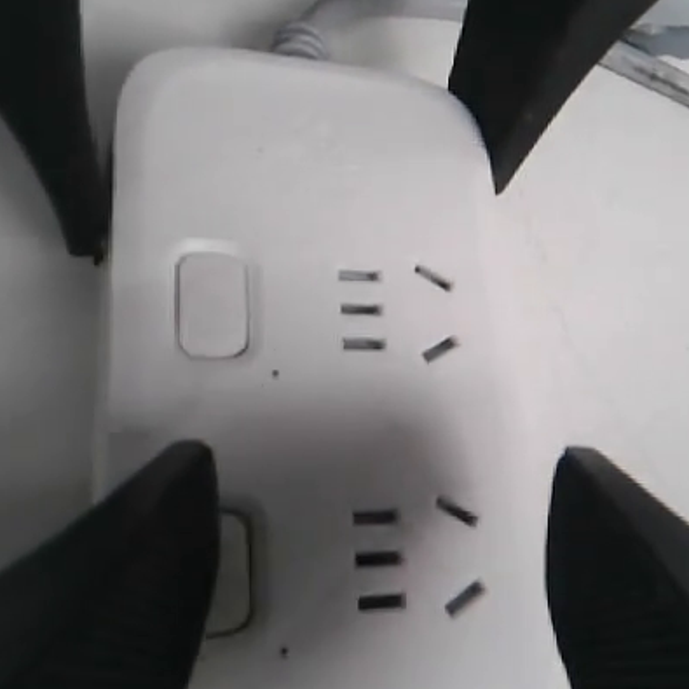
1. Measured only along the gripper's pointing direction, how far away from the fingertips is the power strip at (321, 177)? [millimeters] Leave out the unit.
55
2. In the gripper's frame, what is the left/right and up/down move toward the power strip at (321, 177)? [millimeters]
left 10; up 42
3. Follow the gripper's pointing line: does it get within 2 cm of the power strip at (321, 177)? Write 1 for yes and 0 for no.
0
